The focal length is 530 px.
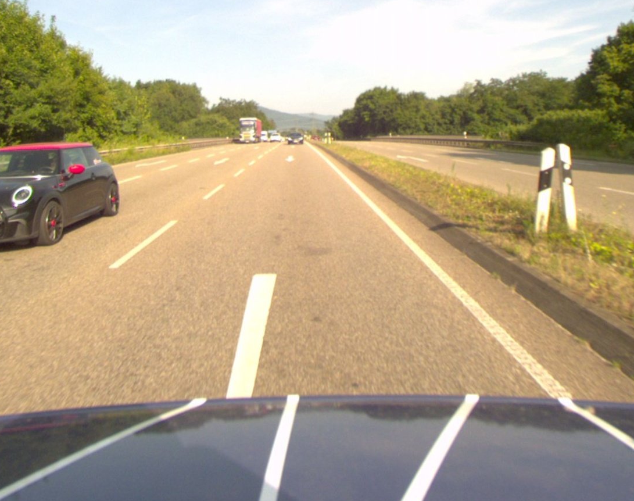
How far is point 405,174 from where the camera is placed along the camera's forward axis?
49.5 ft

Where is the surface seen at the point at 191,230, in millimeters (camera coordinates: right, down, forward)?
(-2165, -371, 8993)

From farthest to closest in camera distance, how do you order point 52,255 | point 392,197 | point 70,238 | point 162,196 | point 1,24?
point 1,24 > point 162,196 > point 392,197 > point 70,238 > point 52,255

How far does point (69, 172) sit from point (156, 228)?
1.76 metres

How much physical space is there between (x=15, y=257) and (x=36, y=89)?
20.3 m

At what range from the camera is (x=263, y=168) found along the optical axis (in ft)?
70.4

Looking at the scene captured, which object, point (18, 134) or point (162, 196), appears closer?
point (162, 196)

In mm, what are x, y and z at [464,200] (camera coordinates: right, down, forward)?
(2599, -945, 9664)

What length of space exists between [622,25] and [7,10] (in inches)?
1660

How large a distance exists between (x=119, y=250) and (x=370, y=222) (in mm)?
4093

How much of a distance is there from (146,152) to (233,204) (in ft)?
78.7

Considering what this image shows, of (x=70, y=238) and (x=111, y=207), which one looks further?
(x=111, y=207)

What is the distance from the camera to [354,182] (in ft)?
50.5

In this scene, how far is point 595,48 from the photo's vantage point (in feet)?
135

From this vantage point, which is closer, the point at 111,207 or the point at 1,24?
the point at 111,207

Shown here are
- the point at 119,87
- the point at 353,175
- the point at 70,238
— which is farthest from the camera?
the point at 119,87

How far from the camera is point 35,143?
1027 inches

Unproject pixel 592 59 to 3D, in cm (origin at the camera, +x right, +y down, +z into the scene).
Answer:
(2247, -1565, 4216)

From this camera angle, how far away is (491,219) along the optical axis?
26.6 ft

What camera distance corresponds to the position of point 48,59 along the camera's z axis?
23.6 m

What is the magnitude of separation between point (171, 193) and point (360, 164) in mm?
7860

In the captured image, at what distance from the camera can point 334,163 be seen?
78.1ft

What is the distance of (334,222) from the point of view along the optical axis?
9.42 meters
